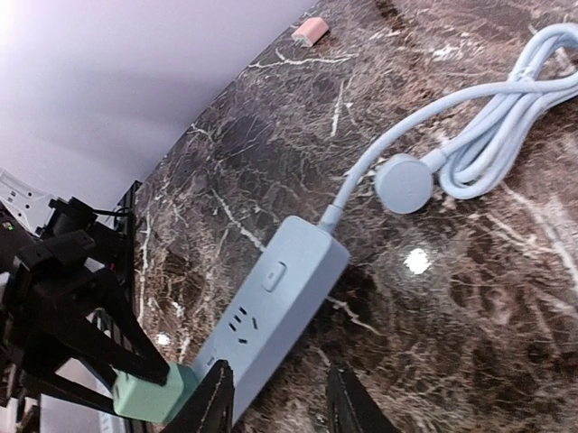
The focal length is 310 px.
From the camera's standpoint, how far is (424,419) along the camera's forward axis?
4.95 inches

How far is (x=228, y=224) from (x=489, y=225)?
0.807 feet

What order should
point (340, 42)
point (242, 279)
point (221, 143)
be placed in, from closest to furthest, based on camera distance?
point (242, 279), point (340, 42), point (221, 143)

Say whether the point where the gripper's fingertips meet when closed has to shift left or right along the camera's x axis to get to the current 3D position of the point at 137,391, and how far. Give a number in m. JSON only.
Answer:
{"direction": "left", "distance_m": 0.083}

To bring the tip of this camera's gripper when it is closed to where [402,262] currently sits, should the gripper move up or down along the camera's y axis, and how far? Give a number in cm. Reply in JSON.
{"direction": "up", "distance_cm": 2.4}

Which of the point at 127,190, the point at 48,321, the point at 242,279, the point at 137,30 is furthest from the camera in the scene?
the point at 127,190

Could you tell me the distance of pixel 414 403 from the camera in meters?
0.134

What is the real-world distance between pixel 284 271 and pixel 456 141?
131 millimetres

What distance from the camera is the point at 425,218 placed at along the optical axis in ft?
0.607

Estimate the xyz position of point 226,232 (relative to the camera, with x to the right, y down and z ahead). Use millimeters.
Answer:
(-57, 15, 318)

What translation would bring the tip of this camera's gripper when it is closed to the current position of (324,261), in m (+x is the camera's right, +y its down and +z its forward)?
(0.023, -0.028, 0.072)

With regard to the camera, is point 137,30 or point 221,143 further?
point 137,30

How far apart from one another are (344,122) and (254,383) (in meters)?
0.237

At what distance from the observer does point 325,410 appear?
16.2 centimetres

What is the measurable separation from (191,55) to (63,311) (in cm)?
55.2

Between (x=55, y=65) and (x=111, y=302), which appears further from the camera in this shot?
(x=55, y=65)

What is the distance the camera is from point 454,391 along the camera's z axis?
12.4 centimetres

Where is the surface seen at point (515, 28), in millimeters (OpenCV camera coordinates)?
(220, -177, 194)

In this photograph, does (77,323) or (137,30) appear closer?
(77,323)

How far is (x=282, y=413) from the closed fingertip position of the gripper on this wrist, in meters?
0.116

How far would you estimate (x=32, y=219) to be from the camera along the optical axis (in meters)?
0.353

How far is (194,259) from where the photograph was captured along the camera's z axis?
1.093ft

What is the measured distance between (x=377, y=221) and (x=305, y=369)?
112 millimetres

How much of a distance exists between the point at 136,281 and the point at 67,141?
1.247 ft

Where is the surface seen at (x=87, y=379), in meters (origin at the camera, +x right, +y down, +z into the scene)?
(-0.301, 0.252, 0.371)

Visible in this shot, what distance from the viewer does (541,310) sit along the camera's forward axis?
114 millimetres

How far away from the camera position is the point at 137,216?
1.726 ft
